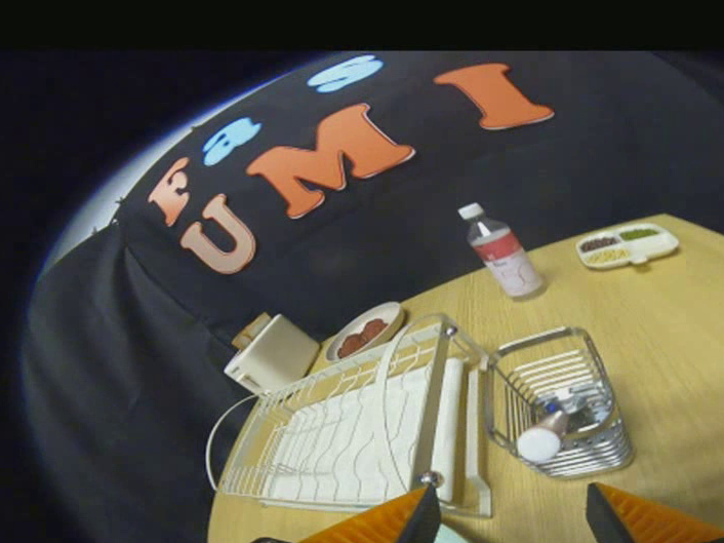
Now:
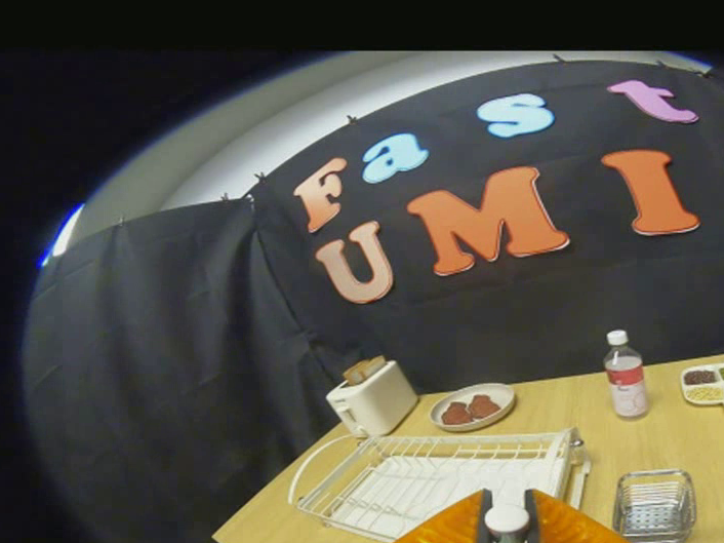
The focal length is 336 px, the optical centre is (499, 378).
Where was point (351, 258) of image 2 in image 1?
[211, 234]
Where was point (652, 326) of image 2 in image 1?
[532, 212]
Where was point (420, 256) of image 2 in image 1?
[271, 207]
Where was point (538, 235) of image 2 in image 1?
[381, 153]
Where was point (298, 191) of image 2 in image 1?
[152, 197]
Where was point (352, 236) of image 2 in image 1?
[205, 214]
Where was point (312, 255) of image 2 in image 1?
[178, 245]
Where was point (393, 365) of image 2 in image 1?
[279, 319]
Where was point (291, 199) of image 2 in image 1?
[147, 206]
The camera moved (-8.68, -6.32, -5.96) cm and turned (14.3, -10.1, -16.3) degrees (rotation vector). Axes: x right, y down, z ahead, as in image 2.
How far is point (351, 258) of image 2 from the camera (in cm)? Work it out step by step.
Same point in image 1: (211, 234)
Lens distortion: too large to triangulate
Depth by eye ≈ 90.2 cm
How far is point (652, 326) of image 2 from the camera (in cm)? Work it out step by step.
Same point in image 1: (532, 212)
Lens distortion: too large to triangulate
Depth by eye ≈ 73.6 cm
